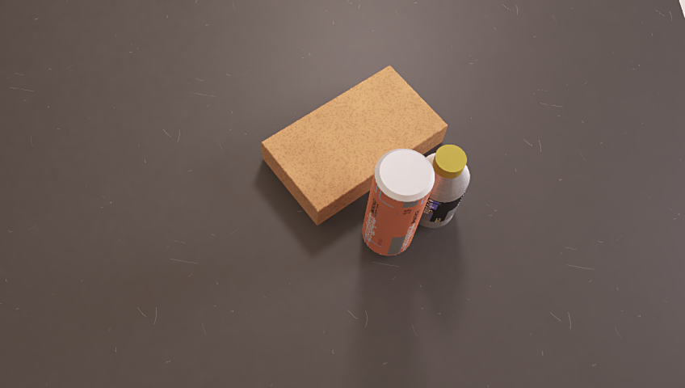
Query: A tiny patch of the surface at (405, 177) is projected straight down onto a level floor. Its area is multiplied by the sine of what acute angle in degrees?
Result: 90
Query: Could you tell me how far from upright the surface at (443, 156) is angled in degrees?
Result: 90
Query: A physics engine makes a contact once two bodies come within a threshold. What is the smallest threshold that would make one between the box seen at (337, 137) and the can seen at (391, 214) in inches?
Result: 1
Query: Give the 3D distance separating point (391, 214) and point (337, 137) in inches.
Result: 6
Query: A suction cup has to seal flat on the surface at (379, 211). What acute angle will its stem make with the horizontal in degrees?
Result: 0
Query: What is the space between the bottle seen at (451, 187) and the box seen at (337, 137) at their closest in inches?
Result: 1
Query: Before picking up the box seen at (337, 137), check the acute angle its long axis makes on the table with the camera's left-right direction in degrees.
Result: 38
